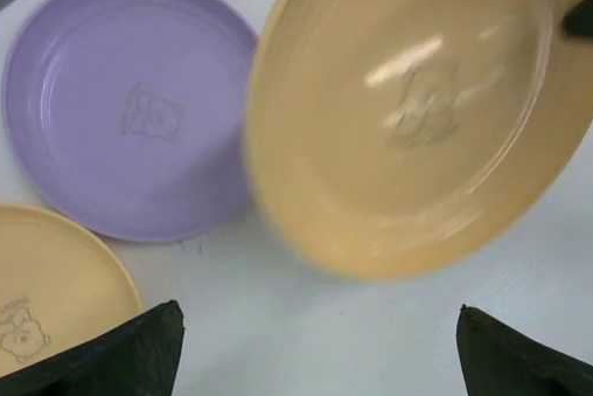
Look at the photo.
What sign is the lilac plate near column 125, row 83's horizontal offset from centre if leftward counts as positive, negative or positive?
Positive.
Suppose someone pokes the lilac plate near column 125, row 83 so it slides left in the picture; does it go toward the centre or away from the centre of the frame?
Away from the centre.
